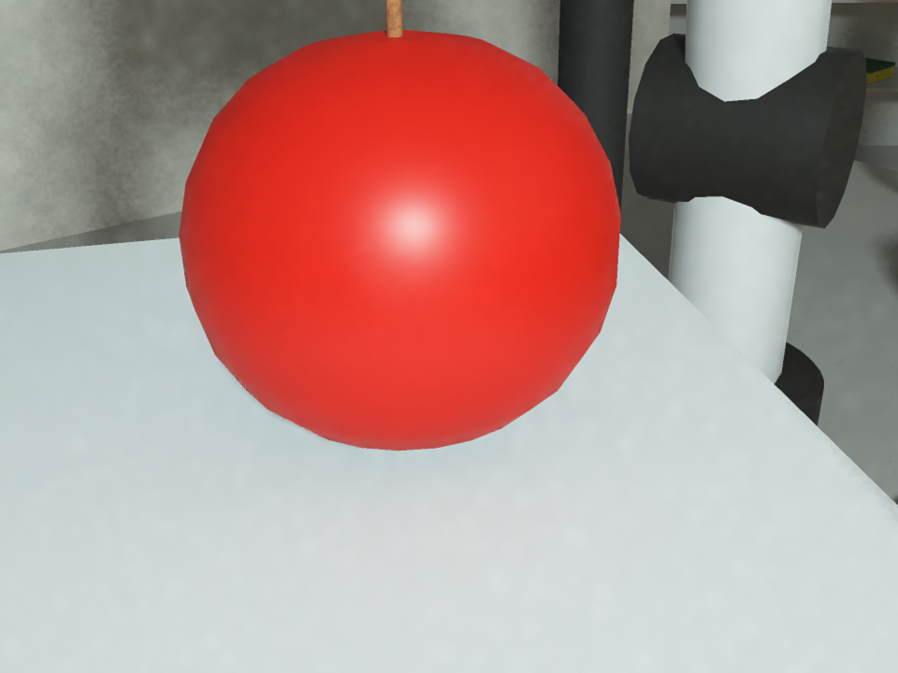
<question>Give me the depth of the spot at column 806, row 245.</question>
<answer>36.0 inches</answer>
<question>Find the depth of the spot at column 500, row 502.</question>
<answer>6.4 inches</answer>
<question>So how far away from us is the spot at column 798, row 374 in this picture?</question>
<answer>24.8 inches</answer>
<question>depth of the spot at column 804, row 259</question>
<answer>34.9 inches</answer>
